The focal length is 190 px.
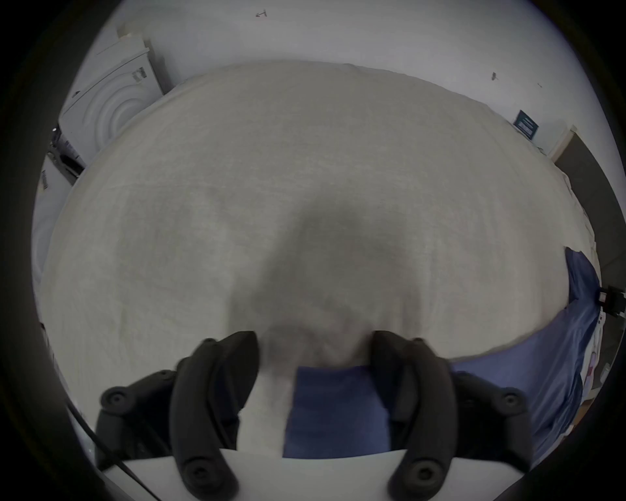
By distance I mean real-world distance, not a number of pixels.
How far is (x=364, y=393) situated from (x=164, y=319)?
155 millimetres

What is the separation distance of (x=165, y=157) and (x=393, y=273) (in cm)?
31.2

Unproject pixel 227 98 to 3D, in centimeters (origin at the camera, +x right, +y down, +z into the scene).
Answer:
(-17.4, -30.8, 26.0)

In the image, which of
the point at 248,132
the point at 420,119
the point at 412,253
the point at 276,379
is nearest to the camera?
the point at 276,379

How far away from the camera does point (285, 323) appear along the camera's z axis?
0.108 m

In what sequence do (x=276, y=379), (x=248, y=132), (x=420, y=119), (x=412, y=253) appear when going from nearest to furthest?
(x=276, y=379) → (x=412, y=253) → (x=248, y=132) → (x=420, y=119)

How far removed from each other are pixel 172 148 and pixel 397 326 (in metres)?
0.340

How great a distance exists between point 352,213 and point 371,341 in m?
0.092

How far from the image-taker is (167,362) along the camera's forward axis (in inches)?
3.66

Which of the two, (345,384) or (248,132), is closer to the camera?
(345,384)

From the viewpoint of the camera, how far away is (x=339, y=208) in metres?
0.138

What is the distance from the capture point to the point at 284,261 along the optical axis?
0.404 feet

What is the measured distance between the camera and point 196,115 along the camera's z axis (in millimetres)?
235

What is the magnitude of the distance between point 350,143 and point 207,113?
274 millimetres

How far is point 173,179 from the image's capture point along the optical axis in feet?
0.535

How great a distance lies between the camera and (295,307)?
0.111 m

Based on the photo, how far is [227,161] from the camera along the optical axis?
0.167 meters

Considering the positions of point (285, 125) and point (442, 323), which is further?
point (285, 125)

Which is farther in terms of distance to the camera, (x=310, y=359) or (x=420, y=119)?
(x=420, y=119)

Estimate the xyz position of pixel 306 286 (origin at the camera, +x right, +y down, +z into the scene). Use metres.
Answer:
(-0.005, 0.023, 0.116)

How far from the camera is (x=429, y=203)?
0.463 feet

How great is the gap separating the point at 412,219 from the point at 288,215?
0.100 m

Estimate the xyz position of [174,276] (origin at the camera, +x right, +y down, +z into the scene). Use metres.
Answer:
(-0.111, 0.020, 0.119)
